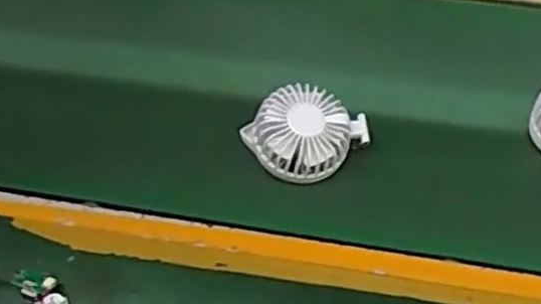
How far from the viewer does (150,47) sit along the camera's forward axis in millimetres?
829

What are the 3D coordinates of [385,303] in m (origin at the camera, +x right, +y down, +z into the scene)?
(0.090, 0.118, 0.537)

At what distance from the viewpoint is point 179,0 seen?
0.911 metres

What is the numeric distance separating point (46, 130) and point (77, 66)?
87 mm

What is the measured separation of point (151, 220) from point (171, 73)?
0.222m

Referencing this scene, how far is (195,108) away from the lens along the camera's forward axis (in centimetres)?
74.4

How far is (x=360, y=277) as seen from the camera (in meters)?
0.554

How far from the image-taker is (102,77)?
0.793 meters

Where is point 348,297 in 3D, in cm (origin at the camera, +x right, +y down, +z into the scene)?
(6.1, 11.4, 54.2)

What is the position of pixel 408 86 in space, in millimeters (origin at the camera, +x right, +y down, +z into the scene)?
(154, -73, 777)

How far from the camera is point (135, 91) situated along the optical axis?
759 mm

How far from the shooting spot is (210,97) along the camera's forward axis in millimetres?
749

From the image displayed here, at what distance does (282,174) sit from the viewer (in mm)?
638

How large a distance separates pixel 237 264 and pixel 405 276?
0.137 m

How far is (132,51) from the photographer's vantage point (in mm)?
827
